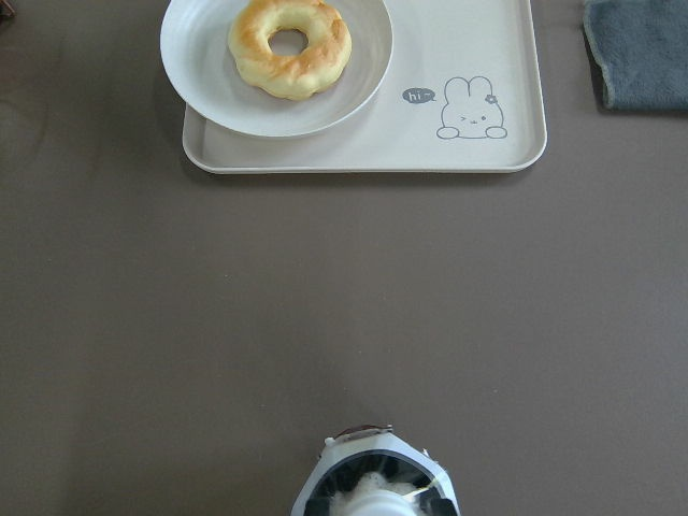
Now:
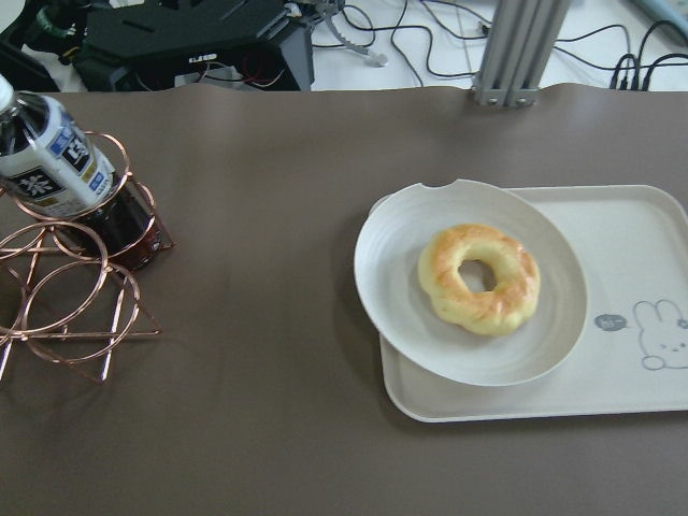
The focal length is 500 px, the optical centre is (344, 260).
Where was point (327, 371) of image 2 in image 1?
[135, 129]
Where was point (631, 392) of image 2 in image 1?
[419, 157]
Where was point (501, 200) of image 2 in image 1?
out of view
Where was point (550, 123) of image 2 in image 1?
out of view
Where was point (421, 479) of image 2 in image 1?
[207, 220]
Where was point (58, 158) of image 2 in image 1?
out of view
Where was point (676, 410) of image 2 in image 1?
[457, 172]
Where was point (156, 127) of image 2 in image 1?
out of view
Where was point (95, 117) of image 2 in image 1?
out of view
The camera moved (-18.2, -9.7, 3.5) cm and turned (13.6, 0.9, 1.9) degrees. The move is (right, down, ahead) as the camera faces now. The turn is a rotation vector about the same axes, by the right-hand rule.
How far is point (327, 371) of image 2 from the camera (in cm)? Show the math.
In image 1: (135, 129)
Lens distortion: small
Without the rotation = (135, 129) rotated by (-13.6, -0.9, -1.9) degrees = (130, 257)
Shift in x = 130 - 327 = -197 px
Pixels from centre = 130 - 344 = -214 px
Depth = (focal length × move right - pixels from centre × move ahead) / shift = (500 × (-18.2) - (-214) × 3.5) / (-197) = (-9100 - (-749)) / (-197) = -8351 / (-197) = 42.4 cm
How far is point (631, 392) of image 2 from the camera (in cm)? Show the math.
In image 1: (419, 157)
Lens distortion: small
Without the rotation = (419, 157) rotated by (-13.6, -0.9, -1.9) degrees = (408, 275)
Shift in x = 408 - 631 = -223 px
Pixels from centre = 408 - 344 = 64 px
Depth = (focal length × move right - pixels from centre × move ahead) / shift = (500 × (-18.2) - 64 × 3.5) / (-223) = (-9100 - 224) / (-223) = -9324 / (-223) = 41.8 cm
